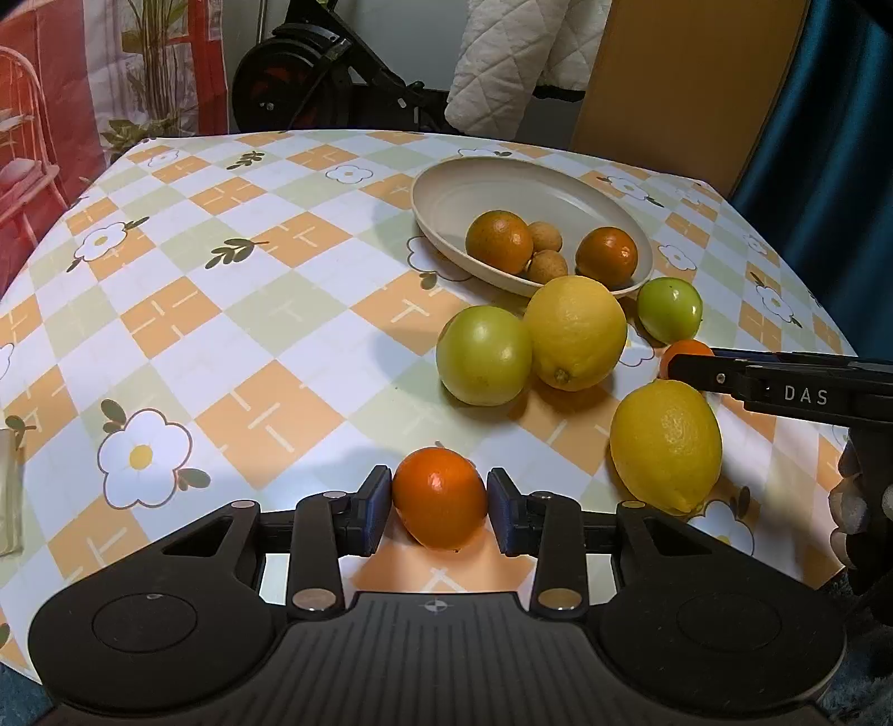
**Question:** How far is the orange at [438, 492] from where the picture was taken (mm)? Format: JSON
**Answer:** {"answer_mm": 140}

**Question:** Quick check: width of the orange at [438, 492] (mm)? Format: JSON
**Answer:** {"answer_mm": 37}

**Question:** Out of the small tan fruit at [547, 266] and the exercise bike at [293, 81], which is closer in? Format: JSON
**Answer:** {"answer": "small tan fruit"}

